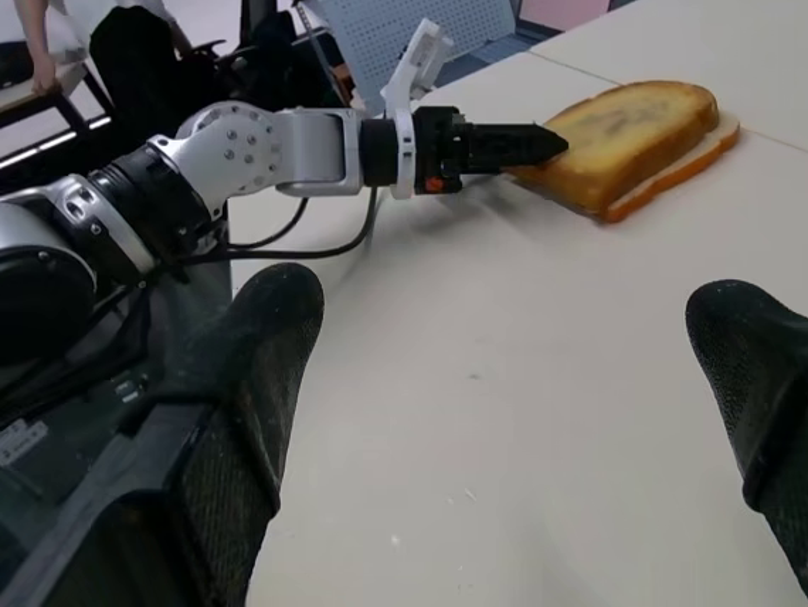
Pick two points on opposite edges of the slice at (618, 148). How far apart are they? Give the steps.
Physical size ≈ 13.3 cm
Opposite edges: (549, 191), (710, 93)
Size in the image = √((710 − 549)² + (191 − 93)²) = 188 px
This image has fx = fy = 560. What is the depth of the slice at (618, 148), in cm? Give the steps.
Depth = focal length × physical size ÷ size in the image = 560 × 13.3 ÷ 188 = 39.6 cm
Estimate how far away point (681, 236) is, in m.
0.329
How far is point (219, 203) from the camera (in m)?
0.347
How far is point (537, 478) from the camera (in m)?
0.232
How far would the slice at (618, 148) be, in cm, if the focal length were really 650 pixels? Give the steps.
Depth = focal length × physical size ÷ size in the image = 650 × 13.3 ÷ 188 = 46.0 cm
